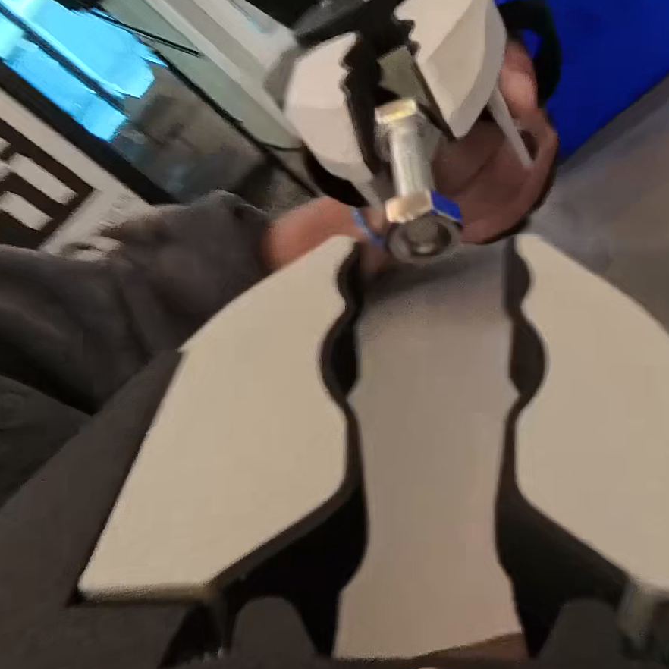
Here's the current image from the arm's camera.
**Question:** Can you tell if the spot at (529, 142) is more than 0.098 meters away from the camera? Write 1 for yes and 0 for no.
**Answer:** 1

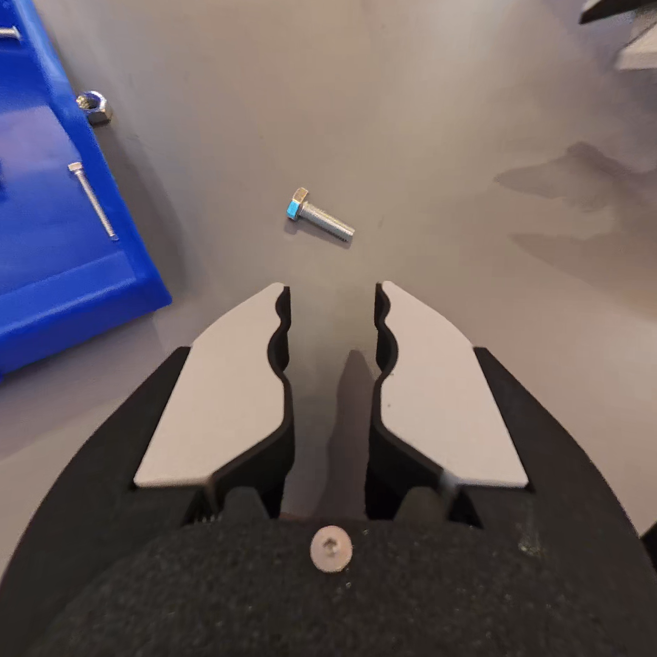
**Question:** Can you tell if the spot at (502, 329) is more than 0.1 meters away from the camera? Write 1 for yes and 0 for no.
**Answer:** 1

